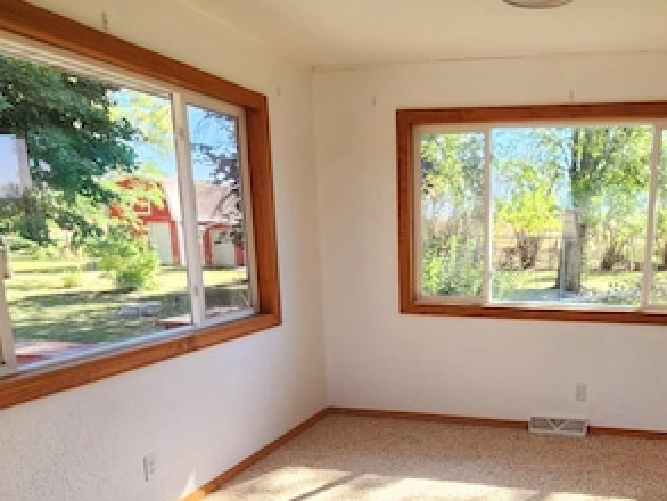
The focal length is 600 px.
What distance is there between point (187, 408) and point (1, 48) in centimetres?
160

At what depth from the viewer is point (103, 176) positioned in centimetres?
298

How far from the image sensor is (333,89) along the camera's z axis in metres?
4.33

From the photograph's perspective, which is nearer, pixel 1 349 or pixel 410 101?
pixel 1 349

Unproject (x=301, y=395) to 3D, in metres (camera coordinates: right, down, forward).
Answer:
(-0.19, 1.00, 4.18)

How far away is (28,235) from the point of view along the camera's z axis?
262 centimetres

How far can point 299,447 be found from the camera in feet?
12.5

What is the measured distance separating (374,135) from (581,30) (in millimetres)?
1500

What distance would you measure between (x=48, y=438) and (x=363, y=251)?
7.63ft

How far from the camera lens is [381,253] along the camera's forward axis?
167 inches

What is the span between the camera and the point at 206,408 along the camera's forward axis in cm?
329

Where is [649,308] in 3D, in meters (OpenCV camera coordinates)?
(2.01, 0.34, 3.50)

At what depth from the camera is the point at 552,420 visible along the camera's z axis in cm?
373

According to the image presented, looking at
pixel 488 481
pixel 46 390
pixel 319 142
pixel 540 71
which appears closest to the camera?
pixel 46 390

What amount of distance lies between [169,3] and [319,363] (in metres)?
2.31

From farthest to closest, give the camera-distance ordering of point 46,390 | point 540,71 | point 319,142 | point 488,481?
point 319,142
point 540,71
point 488,481
point 46,390

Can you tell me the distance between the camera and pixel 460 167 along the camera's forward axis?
4.07m

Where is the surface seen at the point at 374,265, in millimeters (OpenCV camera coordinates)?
(314, 119, 4269)

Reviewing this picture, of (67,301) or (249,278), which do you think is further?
(249,278)

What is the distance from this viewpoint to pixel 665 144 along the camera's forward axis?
136 inches

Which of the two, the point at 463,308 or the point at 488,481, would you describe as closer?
the point at 488,481

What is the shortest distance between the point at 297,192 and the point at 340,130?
1.73 feet

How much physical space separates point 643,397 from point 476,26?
2383 mm
